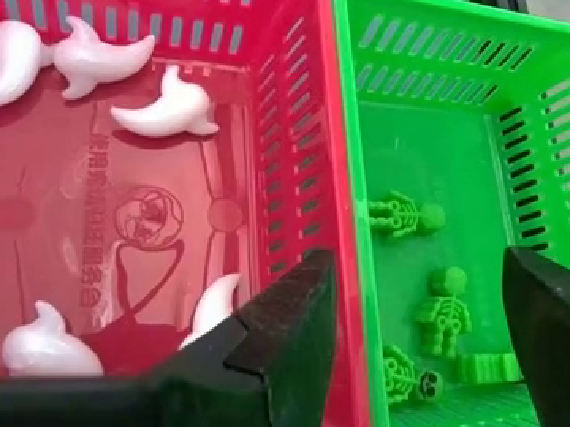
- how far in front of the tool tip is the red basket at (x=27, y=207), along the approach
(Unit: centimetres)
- 4.9 cm
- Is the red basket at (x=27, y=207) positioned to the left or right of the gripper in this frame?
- Left
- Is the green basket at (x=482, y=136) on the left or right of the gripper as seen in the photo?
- Right
